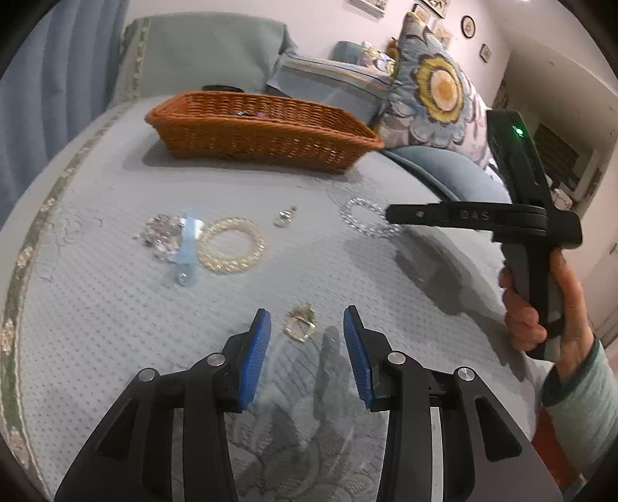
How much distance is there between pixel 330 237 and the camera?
199 mm

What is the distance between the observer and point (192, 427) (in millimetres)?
43

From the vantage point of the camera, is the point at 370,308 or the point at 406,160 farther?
the point at 406,160

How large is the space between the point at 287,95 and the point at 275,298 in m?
0.958

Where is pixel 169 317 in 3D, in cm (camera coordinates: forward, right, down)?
(11.5, -7.9, 3.5)

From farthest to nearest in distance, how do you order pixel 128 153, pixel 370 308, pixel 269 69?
pixel 269 69 → pixel 128 153 → pixel 370 308

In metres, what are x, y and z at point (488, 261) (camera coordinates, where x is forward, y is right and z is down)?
(0.275, 0.262, 0.009)

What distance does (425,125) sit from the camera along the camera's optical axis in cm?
43.9

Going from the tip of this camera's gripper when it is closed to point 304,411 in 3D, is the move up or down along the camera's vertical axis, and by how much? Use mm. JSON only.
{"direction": "down", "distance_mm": 43}

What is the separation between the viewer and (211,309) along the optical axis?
127 mm

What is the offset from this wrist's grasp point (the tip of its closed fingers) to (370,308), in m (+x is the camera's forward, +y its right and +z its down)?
(0.026, 0.043, 0.002)

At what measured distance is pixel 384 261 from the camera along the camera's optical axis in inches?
7.68

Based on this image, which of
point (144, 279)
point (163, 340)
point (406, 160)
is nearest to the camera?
point (163, 340)

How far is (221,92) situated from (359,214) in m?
0.310

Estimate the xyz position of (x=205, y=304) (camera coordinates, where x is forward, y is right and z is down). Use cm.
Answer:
(12.8, -6.0, 2.8)

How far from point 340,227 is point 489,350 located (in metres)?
0.180

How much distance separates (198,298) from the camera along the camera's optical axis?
0.424 ft

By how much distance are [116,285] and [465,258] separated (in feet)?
1.114

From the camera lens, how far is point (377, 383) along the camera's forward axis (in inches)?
2.60

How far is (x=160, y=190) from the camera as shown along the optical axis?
0.627ft

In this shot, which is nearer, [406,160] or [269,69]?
[406,160]

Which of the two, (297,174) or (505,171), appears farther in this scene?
(297,174)

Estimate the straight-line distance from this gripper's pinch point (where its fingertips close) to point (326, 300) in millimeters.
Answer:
25

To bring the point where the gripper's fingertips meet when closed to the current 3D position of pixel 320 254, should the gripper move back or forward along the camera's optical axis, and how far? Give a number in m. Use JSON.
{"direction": "forward", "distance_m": 0.051}

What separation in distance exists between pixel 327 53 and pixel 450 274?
1540mm

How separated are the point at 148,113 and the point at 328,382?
1.008ft

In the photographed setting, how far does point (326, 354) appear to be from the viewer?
0.413 ft
